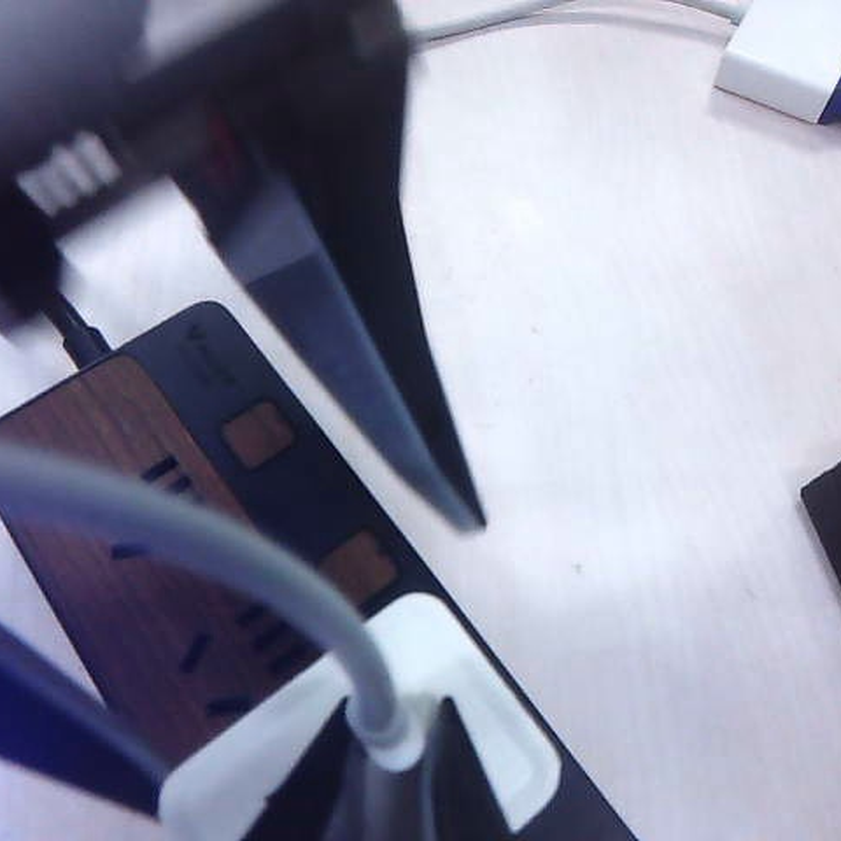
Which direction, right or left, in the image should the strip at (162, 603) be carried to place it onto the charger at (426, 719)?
right
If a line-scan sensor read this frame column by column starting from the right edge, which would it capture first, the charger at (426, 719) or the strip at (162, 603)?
the charger
